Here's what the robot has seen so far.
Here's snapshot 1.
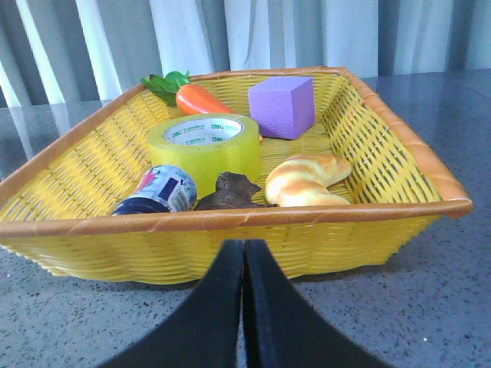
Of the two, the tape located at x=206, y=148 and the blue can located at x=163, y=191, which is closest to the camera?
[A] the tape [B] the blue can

[B]

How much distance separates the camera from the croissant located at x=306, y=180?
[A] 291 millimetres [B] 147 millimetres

[A]

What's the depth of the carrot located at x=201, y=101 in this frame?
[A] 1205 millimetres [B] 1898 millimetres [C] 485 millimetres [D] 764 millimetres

[C]

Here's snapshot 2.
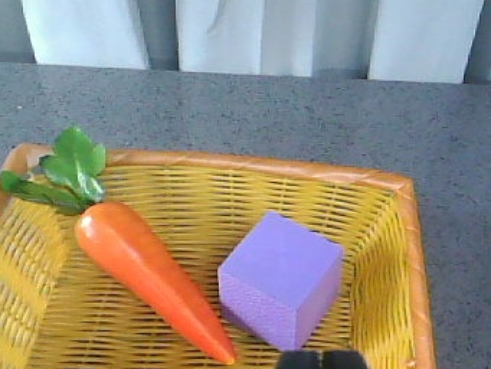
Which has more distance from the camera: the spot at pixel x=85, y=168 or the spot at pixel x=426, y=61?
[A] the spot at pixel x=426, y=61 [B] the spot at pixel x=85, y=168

[A]

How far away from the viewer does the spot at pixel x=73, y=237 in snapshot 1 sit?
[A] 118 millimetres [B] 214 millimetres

[B]

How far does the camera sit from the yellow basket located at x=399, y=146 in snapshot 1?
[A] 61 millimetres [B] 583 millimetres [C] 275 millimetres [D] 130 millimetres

[C]

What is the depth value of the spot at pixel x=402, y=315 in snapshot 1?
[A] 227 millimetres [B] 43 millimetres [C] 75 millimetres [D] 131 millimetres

[A]

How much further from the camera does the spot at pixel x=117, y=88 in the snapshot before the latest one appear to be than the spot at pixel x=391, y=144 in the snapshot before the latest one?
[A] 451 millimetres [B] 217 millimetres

[A]

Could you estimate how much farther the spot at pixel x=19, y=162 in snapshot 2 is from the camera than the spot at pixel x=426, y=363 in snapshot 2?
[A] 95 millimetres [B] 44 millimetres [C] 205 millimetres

[A]

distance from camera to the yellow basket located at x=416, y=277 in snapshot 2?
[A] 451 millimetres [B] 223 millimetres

[A]

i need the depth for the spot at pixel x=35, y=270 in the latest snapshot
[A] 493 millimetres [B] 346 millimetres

[A]

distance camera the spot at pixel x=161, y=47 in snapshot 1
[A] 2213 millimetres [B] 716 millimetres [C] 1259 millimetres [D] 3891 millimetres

[B]

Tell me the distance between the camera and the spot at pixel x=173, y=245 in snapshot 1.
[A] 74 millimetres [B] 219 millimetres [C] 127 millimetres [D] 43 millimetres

[B]

